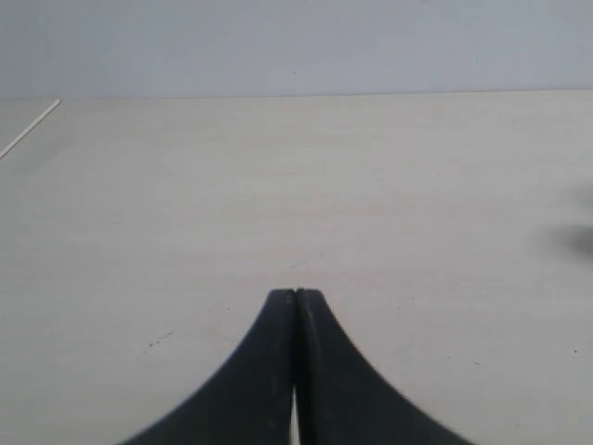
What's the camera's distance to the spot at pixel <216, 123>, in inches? I'd say 23.7 in.
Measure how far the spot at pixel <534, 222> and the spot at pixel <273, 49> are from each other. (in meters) Roughly 0.387 m in a straight line.
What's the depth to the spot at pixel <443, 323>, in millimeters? That's 329 mm.
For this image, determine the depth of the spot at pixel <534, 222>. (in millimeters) Its depth is about 415 mm.
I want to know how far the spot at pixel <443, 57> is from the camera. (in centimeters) Around 62.3 cm.
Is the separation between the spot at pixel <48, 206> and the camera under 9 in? no
